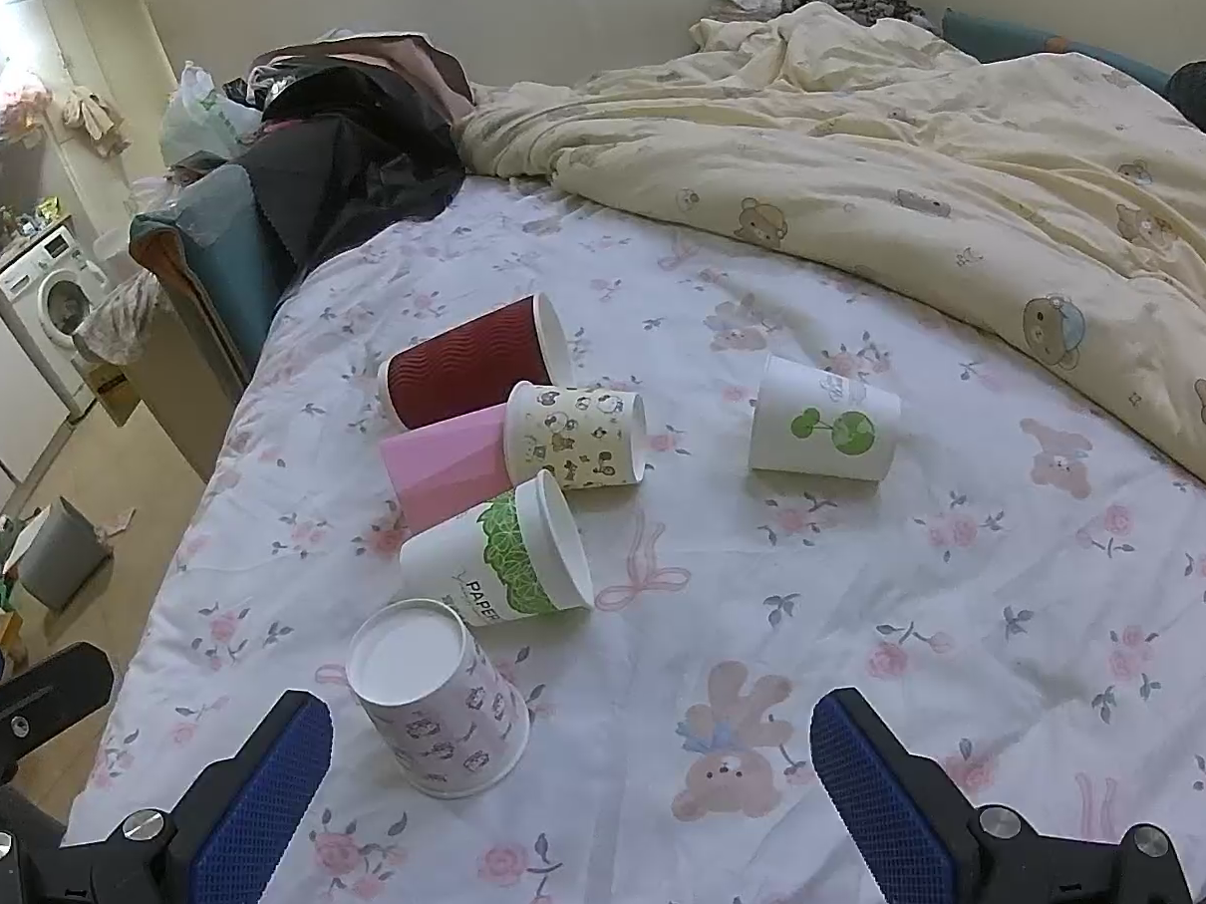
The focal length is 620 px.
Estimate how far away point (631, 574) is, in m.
0.324
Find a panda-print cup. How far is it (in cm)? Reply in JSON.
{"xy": [580, 434], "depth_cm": 33.6}
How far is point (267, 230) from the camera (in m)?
0.636
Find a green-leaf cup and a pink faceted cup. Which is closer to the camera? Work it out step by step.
Green-leaf cup: pixel (502, 561), depth ≈ 27.8 cm
Pink faceted cup: pixel (448, 468), depth ≈ 34.4 cm
Compare the depths: 27.8 < 34.4
Closer to the camera: green-leaf cup
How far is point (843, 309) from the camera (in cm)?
42.4
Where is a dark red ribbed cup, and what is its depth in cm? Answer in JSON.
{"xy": [467, 360], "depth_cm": 39.6}
